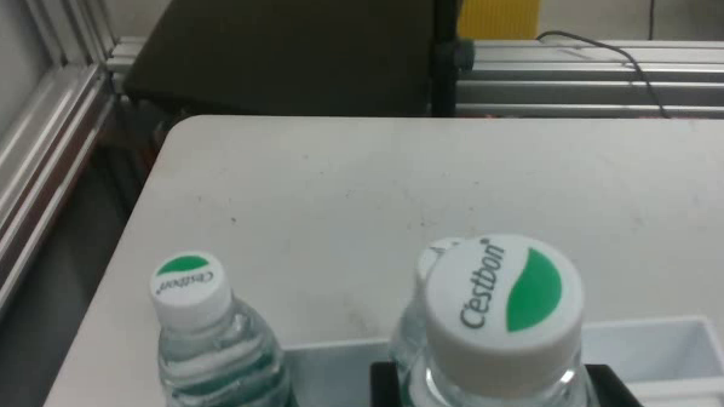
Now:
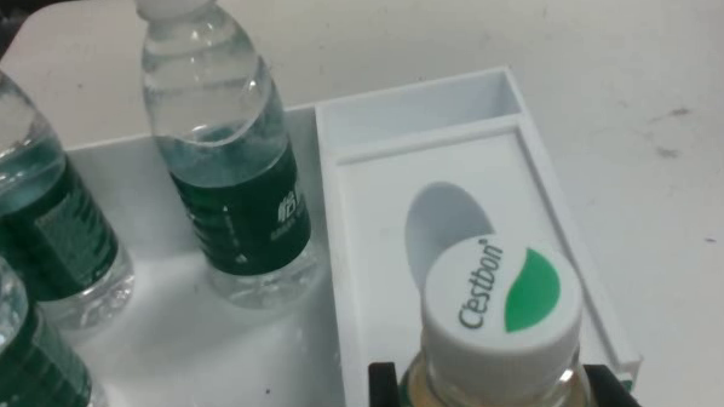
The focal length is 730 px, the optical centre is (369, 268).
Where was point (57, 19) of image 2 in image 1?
[202, 136]
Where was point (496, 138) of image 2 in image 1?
[704, 401]
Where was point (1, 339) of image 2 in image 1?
out of view
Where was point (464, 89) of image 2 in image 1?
[661, 330]
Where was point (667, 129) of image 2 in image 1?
out of view
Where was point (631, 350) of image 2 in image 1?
out of view
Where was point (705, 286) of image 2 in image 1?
out of view
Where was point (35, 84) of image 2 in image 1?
[187, 210]
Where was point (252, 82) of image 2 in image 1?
hidden
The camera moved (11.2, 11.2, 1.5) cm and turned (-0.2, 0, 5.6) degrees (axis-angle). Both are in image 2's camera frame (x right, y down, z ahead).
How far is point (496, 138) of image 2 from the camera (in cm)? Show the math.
Same point in image 1: (704, 401)
Lens distortion: small
With the camera's turn undone = (704, 401) rotated by (0.2, 0, -5.6) degrees = (715, 365)
Shift in y = 365 - 138 = 227 px
Pixels from centre = 365 - 268 = 97 px
Depth = (focal length * move down - pixels from centre * move ahead) / shift = (730 * 11.2 - 97 * 1.5) / 227 = (8176 - 145.5) / 227 = 8030.5 / 227 = 35.4 cm
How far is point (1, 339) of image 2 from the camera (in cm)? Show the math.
Same point in image 1: out of view, so can't triangulate
Depth by eye ≈ 28.5 cm
